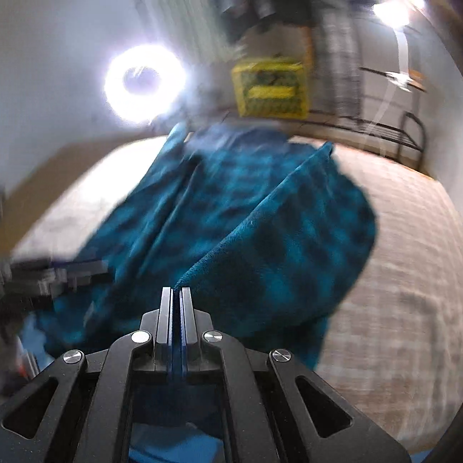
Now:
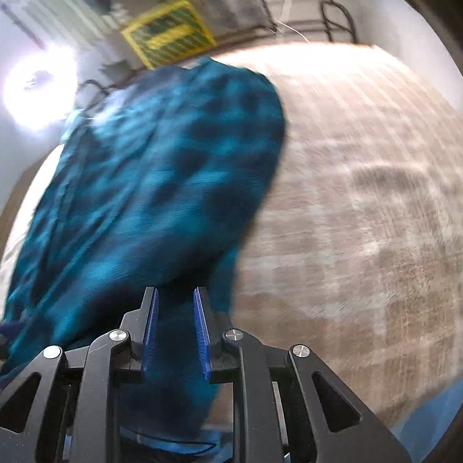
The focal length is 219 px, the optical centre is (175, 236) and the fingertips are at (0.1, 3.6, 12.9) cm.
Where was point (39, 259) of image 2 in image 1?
[128, 260]
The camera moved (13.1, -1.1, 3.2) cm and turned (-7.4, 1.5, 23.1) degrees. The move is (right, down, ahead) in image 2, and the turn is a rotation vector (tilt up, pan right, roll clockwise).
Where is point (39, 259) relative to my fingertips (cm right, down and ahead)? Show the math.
Same point in image 1: (128, 260)
Lens distortion: too large to triangulate
Estimated depth ~ 26.9 cm
Right of the camera ~ -19.4 cm
Down from the camera ~ 3.2 cm
From the fingertips = (right, down, depth) - fingertips = (-19.4, 3.2, 26.9) - (0.1, 3.6, 12.9) = (-19.5, -0.4, 14.0) cm
Is that point where the fingertips would close? no
